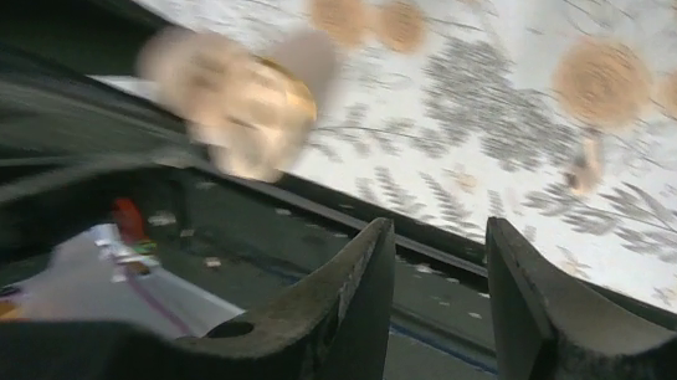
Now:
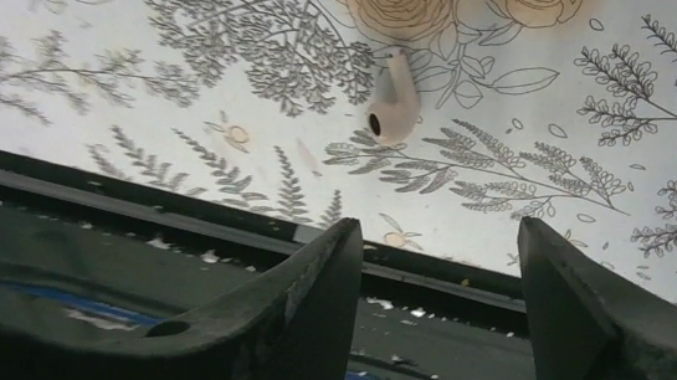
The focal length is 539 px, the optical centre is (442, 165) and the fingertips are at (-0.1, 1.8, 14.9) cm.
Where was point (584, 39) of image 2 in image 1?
out of view
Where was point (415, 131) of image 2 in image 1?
[595, 189]
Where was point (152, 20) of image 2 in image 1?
[424, 101]
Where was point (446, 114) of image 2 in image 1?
[620, 179]
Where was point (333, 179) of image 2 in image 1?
[528, 217]
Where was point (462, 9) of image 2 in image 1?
[640, 109]
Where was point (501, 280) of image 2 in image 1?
[646, 309]
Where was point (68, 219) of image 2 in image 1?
[330, 229]
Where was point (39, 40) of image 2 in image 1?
[348, 108]
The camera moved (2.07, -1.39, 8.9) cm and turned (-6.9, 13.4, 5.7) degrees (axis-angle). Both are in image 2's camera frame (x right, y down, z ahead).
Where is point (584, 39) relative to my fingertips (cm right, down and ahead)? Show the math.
Match in image 1: out of view, so can't triangulate
Estimated depth ≈ 15.8 cm
Right of the camera = (x - centre x) × depth / focal length = (584 - 442) × 15.8 / 539 = 4.2 cm
Down from the camera = (y - centre y) × depth / focal length = (39 - 165) × 15.8 / 539 = -3.7 cm
Offset = (right, down, depth) - fingertips = (4.2, -3.7, 15.8) - (-0.1, 1.8, 14.9) = (4.3, -5.5, 0.9) cm
Between the fingers? no
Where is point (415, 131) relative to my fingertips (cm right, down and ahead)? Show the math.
Match in image 1: (595, 189)
Lens distortion: small
With the camera's turn undone = (595, 189) rotated by (6.9, -13.4, -5.7) degrees = (464, 115)
Parallax in x = 464 - 415 = 49 px
Pixels from centre = 464 - 442 = 22 px
Depth = (focal length × move right - pixels from centre × move ahead) / parallax = (539 × 2.07 - 22 × 8.9) / 49 = (1115.73 - 195.8) / 49 = 919.93 / 49 = 18.8 cm
Right of the camera = (x - centre x) × depth / focal length = (415 - 442) × 18.8 / 539 = -0.9 cm
Down from the camera = (y - centre y) × depth / focal length = (131 - 165) × 18.8 / 539 = -1.2 cm
Offset = (right, down, depth) - fingertips = (-0.9, -1.2, 18.8) - (-0.1, 1.8, 14.9) = (-0.8, -3.0, 3.9) cm
Between the fingers? no
